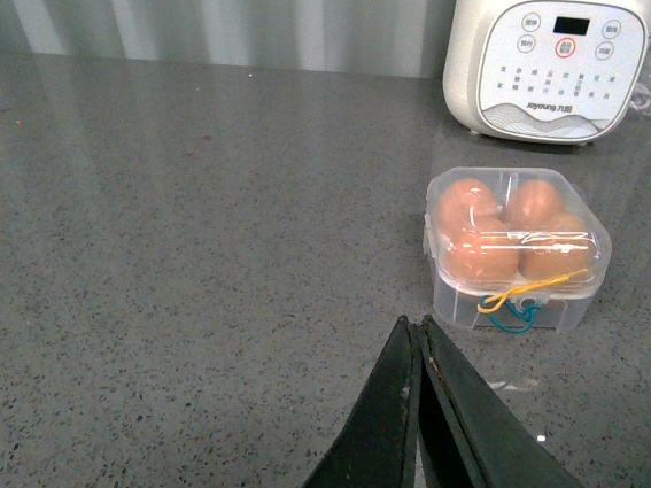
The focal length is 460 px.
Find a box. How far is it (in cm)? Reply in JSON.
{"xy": [513, 232], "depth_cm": 25.4}
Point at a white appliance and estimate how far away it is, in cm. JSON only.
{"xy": [552, 29], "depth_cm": 42.8}
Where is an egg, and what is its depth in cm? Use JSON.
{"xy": [467, 200], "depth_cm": 28.7}
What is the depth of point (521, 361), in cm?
25.7
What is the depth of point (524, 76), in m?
0.453
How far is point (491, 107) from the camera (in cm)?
47.3
